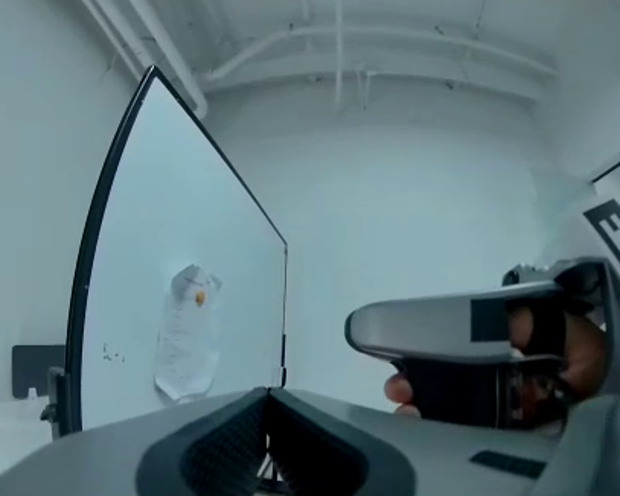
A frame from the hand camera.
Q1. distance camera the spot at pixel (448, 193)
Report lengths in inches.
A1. 65 inches

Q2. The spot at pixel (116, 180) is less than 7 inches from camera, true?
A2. no

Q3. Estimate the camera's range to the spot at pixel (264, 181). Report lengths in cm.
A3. 172 centimeters

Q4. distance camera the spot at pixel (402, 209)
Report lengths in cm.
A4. 162 centimeters

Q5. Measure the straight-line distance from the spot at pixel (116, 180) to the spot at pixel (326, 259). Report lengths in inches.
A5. 51 inches

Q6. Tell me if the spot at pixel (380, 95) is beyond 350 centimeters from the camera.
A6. no

